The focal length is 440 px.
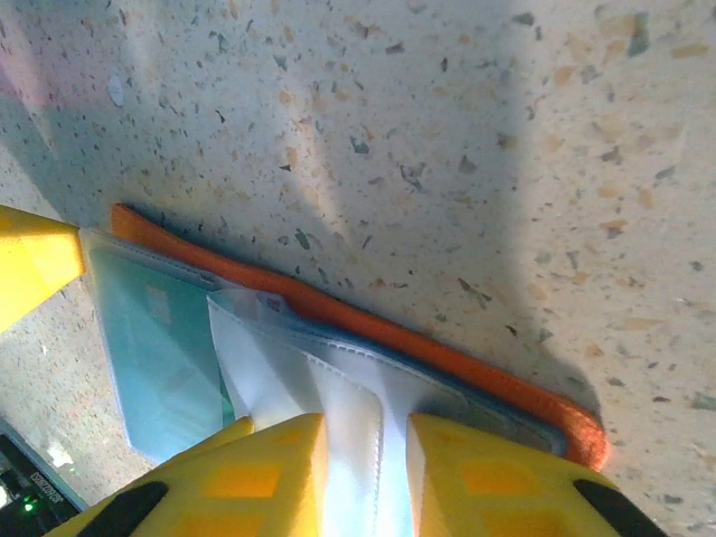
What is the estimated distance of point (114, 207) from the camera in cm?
13.8

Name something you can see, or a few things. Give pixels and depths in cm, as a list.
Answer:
- orange cover (448,352): 8.6 cm

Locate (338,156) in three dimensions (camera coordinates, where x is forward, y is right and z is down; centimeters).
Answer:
(8.6, -0.4, -2.3)

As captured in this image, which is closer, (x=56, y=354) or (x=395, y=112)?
(x=395, y=112)

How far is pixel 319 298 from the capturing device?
100 millimetres

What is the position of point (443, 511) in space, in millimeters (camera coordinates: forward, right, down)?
(57, 11, 31)

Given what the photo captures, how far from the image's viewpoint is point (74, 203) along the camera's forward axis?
158 millimetres

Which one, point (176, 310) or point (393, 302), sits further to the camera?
point (176, 310)

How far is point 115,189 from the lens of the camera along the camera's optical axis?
13.8 cm

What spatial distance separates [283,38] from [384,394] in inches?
2.89

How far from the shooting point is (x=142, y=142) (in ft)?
0.398

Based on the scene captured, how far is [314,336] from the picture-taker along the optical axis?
95 millimetres

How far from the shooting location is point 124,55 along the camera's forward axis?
0.113m

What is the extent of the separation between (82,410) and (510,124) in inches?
10.53

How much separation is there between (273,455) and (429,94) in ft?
0.212

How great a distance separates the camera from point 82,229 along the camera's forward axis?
13.8 cm

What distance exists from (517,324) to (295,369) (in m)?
0.049
